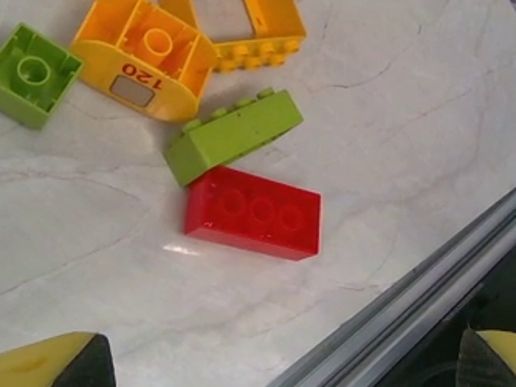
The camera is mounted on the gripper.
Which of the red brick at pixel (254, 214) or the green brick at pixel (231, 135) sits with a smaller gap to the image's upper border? The green brick.
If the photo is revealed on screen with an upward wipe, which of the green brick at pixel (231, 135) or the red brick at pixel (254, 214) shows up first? The red brick.
